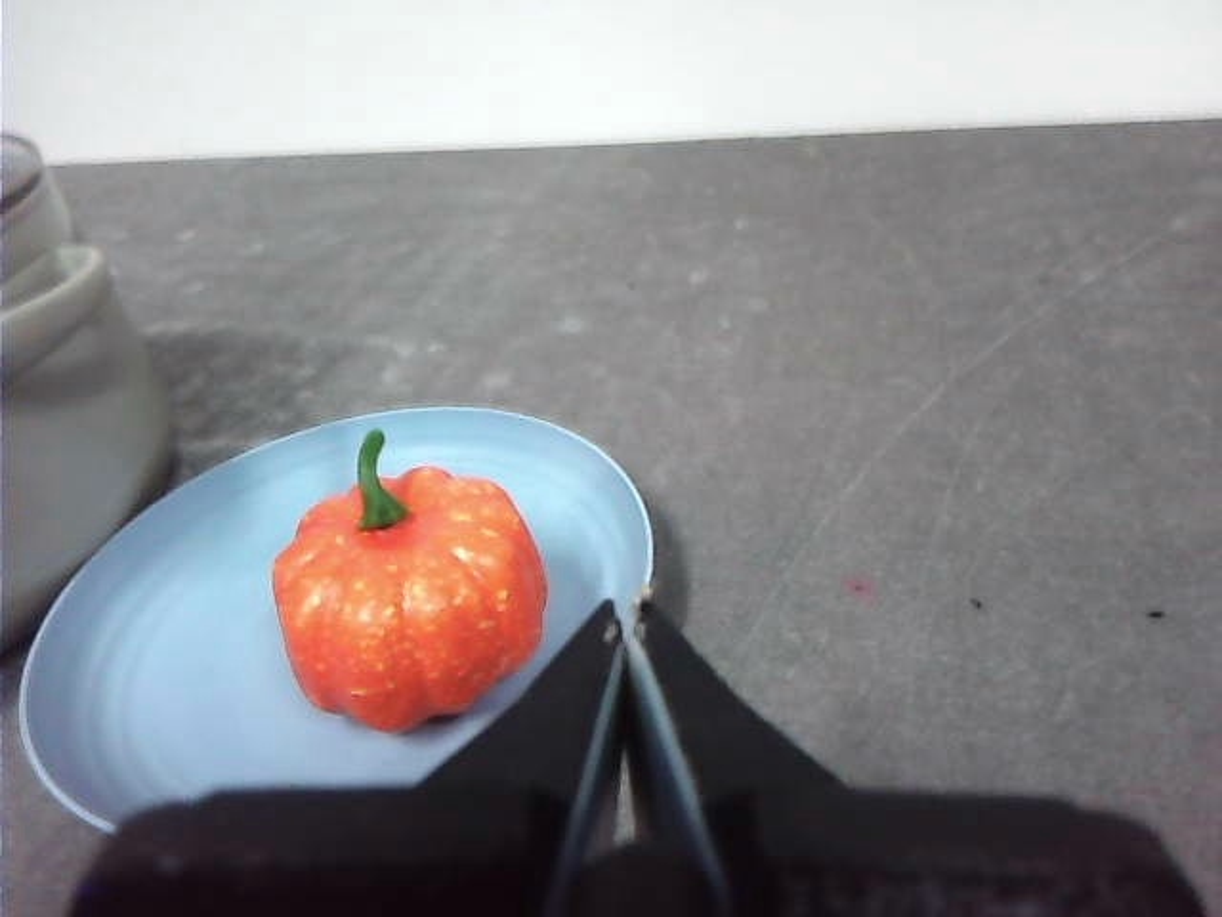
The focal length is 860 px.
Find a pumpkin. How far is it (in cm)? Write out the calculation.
Location: (411, 595)
Endpoints: (284, 640), (540, 555)
Span in the image = sqrt((540 - 284)^2 + (640 - 555)^2) = 270 px
Real span: about 7.4 cm
Depth = focal length * real span / span in the image = 860 * 7.4 / 270 = 23.6 cm
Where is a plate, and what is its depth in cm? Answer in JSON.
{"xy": [174, 652], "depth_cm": 29.6}
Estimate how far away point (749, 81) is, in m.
0.71
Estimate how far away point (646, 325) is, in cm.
46.5
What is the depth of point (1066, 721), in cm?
24.4
